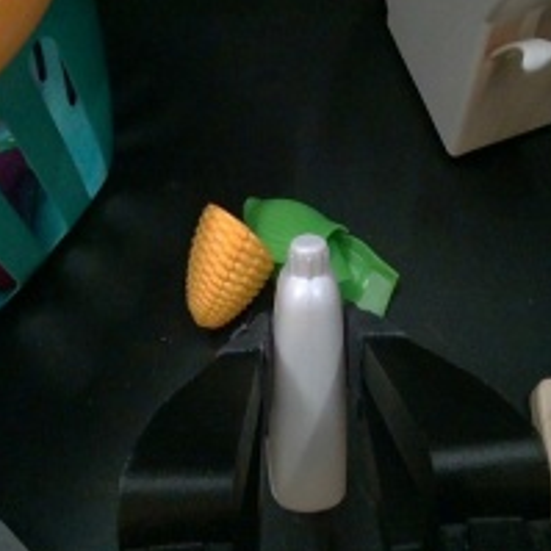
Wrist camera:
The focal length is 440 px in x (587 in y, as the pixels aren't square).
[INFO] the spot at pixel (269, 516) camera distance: 0.176 m
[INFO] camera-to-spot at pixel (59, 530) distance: 0.186 m
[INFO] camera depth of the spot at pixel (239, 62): 0.286 m
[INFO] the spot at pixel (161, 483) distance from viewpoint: 0.072 m
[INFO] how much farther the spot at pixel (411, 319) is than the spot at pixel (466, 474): 0.128 m
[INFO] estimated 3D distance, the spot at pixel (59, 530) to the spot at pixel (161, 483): 0.147 m
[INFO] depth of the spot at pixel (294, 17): 0.297 m
